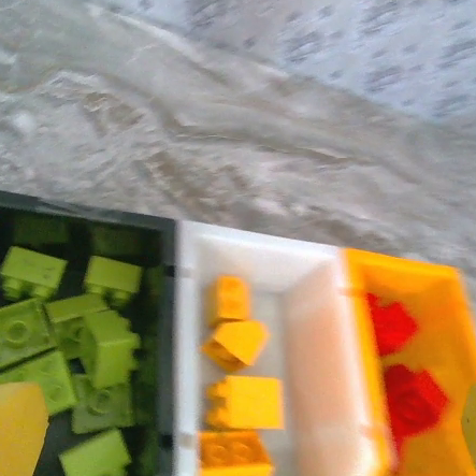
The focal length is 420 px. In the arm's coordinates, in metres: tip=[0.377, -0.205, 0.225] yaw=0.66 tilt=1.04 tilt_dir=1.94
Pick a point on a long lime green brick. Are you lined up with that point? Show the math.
Long lime green brick: at (103, 457)
Going straight down, the gripper lands at: (115, 455)
Offset right in the picture ≈ -0.006 m
Offset up in the picture ≈ -0.001 m
Picture right, in the arm's axes = (cos(yaw), sin(yaw)) = (cos(0.66), sin(0.66)) = (0.790, 0.613)
Picture up, in the arm's axes = (-sin(yaw), cos(yaw)) = (-0.613, 0.790)
Move = offset right · picture right + offset up · picture up = -0.006 · (0.790, 0.613) + (-0.001) · (-0.613, 0.790) = (-0.004, -0.004) m
Goal = tip + move = (0.377, -0.205) + (-0.004, -0.004) = (0.373, -0.209) m
Length of the move = √((-0.004)² + (-0.004)²) = 0.006 m
Lined up (within 0.02 m)? 0.006 < 0.02, so yes
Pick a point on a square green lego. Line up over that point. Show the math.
Square green lego: at (14, 329)
Going straight down, the gripper lands at: (115, 455)
Offset right in the picture ≈ -0.067 m
Offset up in the picture ≈ 0.064 m
Picture right, in the arm's axes = (cos(yaw), sin(yaw)) = (cos(0.66), sin(0.66)) = (0.790, 0.613)
Picture up, in the arm's axes = (-sin(yaw), cos(yaw)) = (-0.613, 0.790)
Move = offset right · picture right + offset up · picture up = -0.067 · (0.790, 0.613) + 0.064 · (-0.613, 0.790) = (-0.092, 0.009) m
Goal = tip + move = (0.377, -0.205) + (-0.092, 0.009) = (0.285, -0.196) m
Length of the move = √((-0.092)² + 0.009²) = 0.092 m
Lined up before moving (within 0.02 m)? 0.092 ≥ 0.02, so no
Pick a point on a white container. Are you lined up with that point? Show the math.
White container: at (325, 458)
Going straight down, the gripper lands at: (115, 455)
Offset right in the picture ≈ 0.132 m
Offset up in the picture ≈ 0.002 m
Picture right, in the arm's axes = (cos(yaw), sin(yaw)) = (cos(0.66), sin(0.66)) = (0.790, 0.613)
Picture up, in the arm's axes = (-sin(yaw), cos(yaw)) = (-0.613, 0.790)
Move = offset right · picture right + offset up · picture up = 0.132 · (0.790, 0.613) + 0.002 · (-0.613, 0.790) = (0.103, 0.082) m
Goal = tip + move = (0.377, -0.205) + (0.103, 0.082) = (0.480, -0.123) m
Length of the move = √(0.103² + 0.082²) = 0.132 m
Lined up (within 0.02 m)? 0.132 ≥ 0.02, so no
